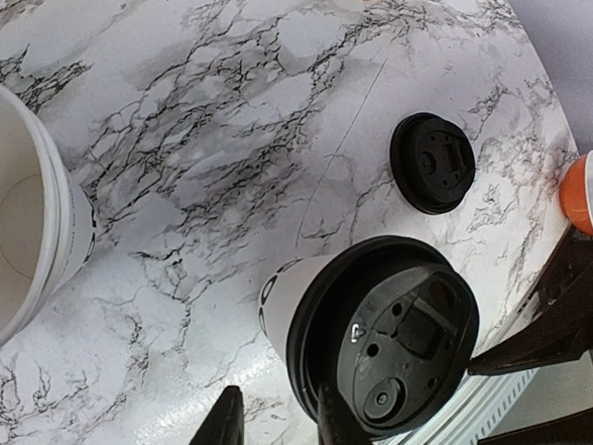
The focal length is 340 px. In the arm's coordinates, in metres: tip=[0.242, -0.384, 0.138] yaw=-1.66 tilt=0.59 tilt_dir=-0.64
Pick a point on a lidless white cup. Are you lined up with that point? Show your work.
Lidless white cup: at (21, 227)
Spot straight below the gripper: (217, 317)
Error right in the image ≈ -0.121 m
Error up in the image ≈ 0.057 m
Image right, in the arm's axes = (cos(yaw), sin(yaw)) = (cos(-1.66), sin(-1.66)) = (-0.089, -0.996)
Image up, in the arm's axes = (-sin(yaw), cos(yaw)) = (0.996, -0.089)
Move = error right × image right + error up × image up = -0.121 × (-0.089, -0.996) + 0.057 × (0.996, -0.089) = (0.068, 0.115) m
New position = tip + move = (0.242, -0.384) + (0.068, 0.115) = (0.310, -0.269) m
Distance to move = √(0.068² + 0.115²) = 0.134 m
Lined up (within 0.02 m)? 0.134 ≥ 0.02, so no
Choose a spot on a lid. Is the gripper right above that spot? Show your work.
Lid: at (431, 153)
Spot straight below the gripper: (217, 317)
Error right in the image ≈ 0.168 m
Error up in the image ≈ 0.115 m
Image right, in the arm's axes = (cos(yaw), sin(yaw)) = (cos(-1.66), sin(-1.66)) = (-0.089, -0.996)
Image up, in the arm's axes = (-sin(yaw), cos(yaw)) = (0.996, -0.089)
Move = error right × image right + error up × image up = 0.168 × (-0.089, -0.996) + 0.115 × (0.996, -0.089) = (0.100, -0.178) m
New position = tip + move = (0.242, -0.384) + (0.100, -0.178) = (0.342, -0.562) m
Distance to move = √(0.100² + (-0.178)²) = 0.204 m
Lined up (within 0.02 m)? 0.204 ≥ 0.02, so no
